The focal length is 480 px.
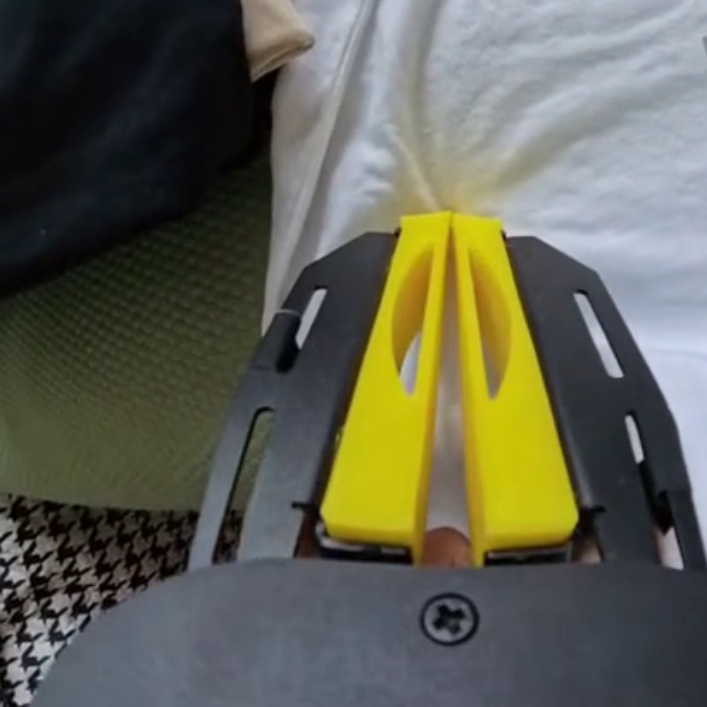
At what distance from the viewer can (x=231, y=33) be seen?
0.159 m

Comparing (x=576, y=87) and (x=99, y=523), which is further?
(x=99, y=523)

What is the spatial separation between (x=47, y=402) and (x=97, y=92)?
0.225m

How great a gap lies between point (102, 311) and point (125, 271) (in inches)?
1.19

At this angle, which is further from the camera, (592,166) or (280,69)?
(280,69)

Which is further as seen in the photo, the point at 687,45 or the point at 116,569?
the point at 116,569

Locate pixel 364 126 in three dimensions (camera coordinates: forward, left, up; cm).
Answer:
(18.5, -0.2, 9.2)

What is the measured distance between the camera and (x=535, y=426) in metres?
0.076

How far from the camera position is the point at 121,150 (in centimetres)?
16.5

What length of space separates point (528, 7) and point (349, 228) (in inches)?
4.51

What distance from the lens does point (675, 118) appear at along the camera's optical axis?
12.8 centimetres

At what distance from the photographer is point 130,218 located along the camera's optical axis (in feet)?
0.575

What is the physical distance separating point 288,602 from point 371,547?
0.018 metres

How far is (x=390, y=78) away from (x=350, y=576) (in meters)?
0.182

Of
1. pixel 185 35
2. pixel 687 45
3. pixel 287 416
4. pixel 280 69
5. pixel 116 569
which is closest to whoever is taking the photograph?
pixel 287 416

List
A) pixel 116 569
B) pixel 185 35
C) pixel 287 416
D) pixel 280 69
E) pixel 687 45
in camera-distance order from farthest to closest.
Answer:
1. pixel 116 569
2. pixel 280 69
3. pixel 185 35
4. pixel 687 45
5. pixel 287 416

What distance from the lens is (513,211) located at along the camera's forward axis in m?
0.166

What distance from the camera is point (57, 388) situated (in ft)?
0.968

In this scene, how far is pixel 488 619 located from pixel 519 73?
17.4 centimetres

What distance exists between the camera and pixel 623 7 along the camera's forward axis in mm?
128

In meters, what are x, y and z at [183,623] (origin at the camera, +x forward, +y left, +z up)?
(0.056, 0.022, -0.034)

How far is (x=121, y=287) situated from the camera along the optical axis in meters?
0.256

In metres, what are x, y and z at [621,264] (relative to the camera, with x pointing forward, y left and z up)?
(0.149, -0.092, 0.028)
